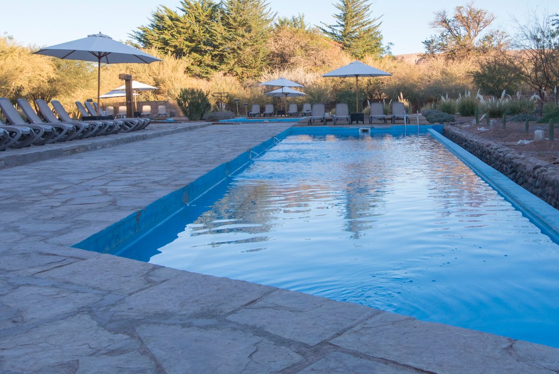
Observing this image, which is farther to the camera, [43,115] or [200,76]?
[200,76]

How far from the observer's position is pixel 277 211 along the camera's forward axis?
5.66 m

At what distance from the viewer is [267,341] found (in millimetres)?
1871

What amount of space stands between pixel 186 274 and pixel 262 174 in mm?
5641

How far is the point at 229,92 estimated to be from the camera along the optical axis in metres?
24.3

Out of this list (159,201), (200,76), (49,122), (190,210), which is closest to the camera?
(159,201)

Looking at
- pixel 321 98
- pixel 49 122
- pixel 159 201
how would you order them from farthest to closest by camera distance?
pixel 321 98 > pixel 49 122 > pixel 159 201

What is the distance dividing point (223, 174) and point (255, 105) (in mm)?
15132

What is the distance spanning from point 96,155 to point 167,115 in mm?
13101

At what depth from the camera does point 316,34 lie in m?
39.5

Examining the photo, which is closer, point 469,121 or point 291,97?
point 469,121

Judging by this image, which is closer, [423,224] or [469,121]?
[423,224]

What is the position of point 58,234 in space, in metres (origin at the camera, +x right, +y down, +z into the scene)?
(-1.24, 0.26, 3.63)

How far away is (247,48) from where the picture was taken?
114 feet

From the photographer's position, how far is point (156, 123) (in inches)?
750

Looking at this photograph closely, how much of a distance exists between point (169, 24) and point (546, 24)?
27668 millimetres

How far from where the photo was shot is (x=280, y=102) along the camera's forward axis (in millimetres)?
23908

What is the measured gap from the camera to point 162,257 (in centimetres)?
436

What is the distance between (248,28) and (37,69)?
14844 mm

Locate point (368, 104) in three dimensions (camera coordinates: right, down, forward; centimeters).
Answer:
(331, -306, 2108)

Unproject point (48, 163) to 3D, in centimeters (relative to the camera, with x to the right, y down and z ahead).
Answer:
(-291, -33, 811)

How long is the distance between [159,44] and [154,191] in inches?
1286

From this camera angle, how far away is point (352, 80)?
77.1 ft
